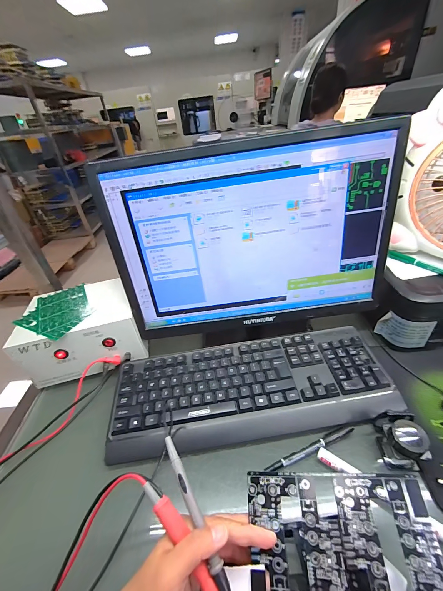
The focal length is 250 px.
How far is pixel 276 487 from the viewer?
0.828ft

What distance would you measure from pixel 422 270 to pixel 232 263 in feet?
1.09

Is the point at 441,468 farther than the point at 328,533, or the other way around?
the point at 441,468

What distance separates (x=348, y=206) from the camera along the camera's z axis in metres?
0.38

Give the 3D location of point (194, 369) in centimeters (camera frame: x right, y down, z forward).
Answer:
(-4.6, 12.4, 42.0)

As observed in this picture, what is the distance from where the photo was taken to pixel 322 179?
1.182 ft

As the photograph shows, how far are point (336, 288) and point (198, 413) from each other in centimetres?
30.6

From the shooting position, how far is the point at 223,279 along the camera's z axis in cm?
42.2

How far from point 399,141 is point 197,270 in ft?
1.10

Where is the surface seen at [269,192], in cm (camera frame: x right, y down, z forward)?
(7.0, -14.9, 36.4)

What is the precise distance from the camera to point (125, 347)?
0.47m

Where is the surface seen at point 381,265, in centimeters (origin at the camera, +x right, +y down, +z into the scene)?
(26.8, -5.1, 42.3)

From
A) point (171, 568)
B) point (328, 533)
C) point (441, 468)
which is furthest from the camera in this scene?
point (441, 468)

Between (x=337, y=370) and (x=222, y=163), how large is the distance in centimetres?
35.7

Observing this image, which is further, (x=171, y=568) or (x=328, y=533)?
(x=328, y=533)

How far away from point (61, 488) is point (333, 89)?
6.407 feet

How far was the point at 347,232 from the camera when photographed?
39.7cm

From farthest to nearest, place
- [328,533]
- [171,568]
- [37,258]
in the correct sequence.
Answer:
[37,258]
[328,533]
[171,568]

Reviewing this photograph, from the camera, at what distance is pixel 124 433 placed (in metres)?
0.36

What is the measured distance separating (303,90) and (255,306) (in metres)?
2.41

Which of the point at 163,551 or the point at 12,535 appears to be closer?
the point at 163,551

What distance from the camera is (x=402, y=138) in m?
0.34

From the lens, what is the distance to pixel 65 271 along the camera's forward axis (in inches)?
99.83
